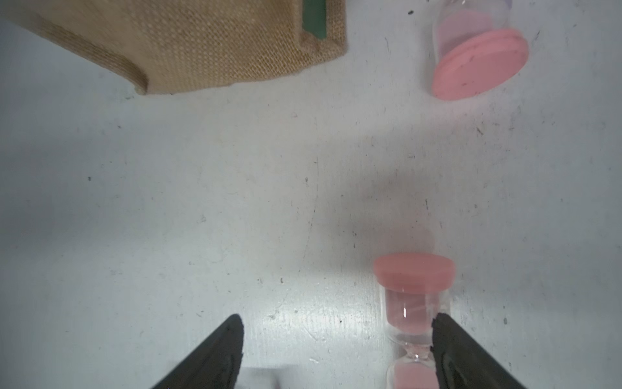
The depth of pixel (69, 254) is 8.1 in.
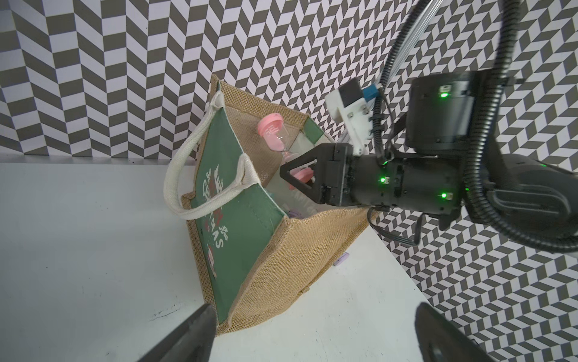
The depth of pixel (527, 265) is 19.1 in.
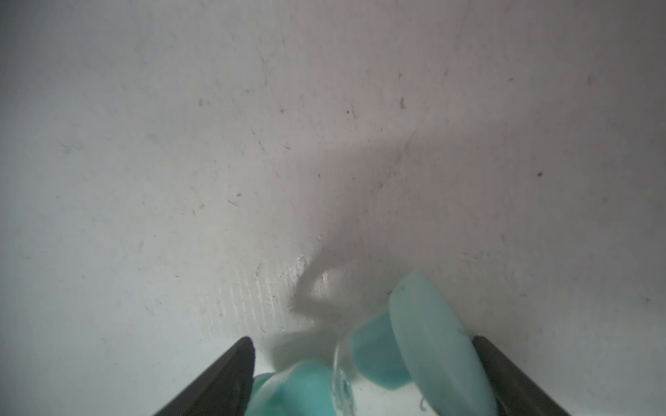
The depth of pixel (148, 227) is 4.4 in.
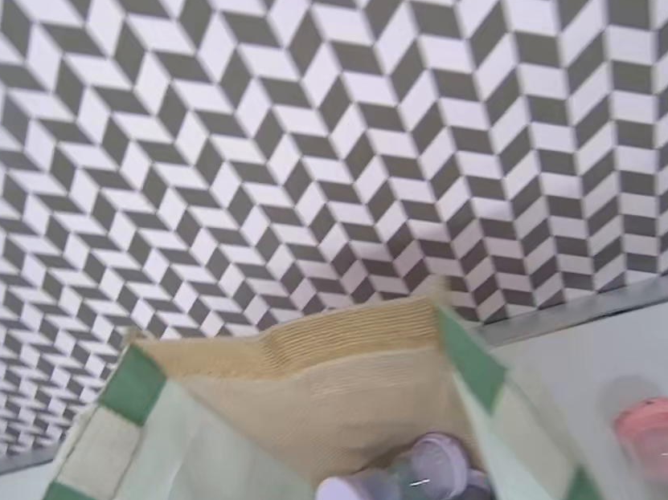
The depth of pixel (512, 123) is 13.9 in.
